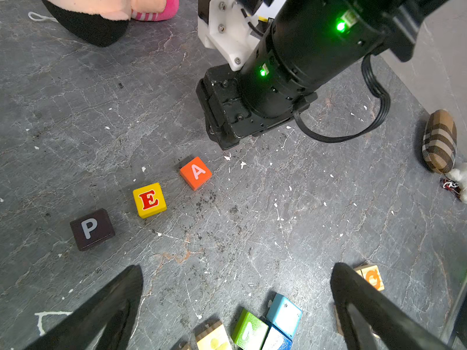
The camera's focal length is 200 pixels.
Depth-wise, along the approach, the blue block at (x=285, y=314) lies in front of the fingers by 6.3 cm.
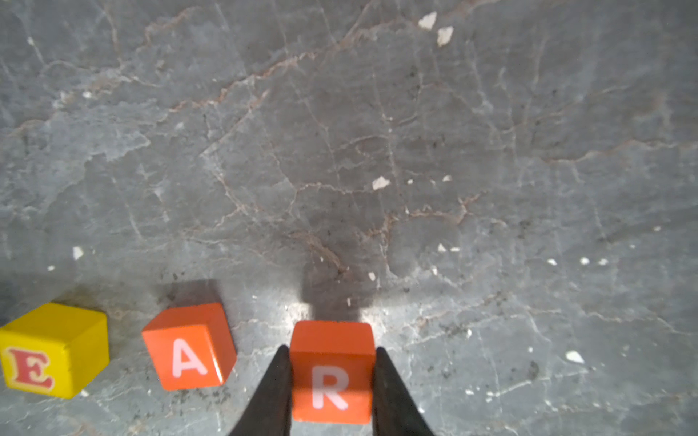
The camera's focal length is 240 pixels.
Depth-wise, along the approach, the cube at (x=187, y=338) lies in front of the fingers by 0.7 cm.
